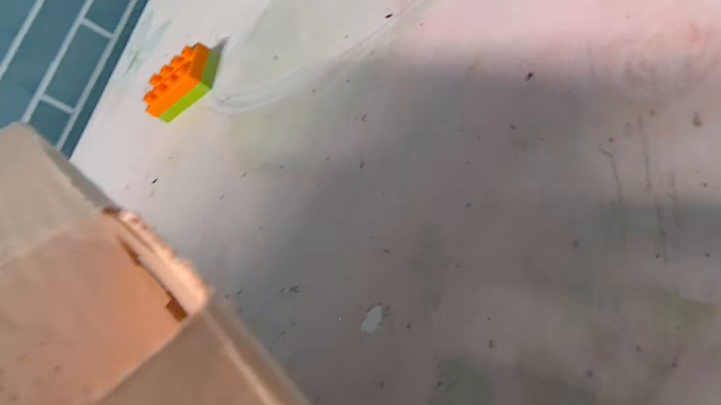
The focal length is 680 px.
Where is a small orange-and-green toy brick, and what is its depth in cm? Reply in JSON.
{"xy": [182, 82], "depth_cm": 49.6}
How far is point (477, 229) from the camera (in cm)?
24.3
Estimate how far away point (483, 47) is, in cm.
28.8
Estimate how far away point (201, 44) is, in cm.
50.6
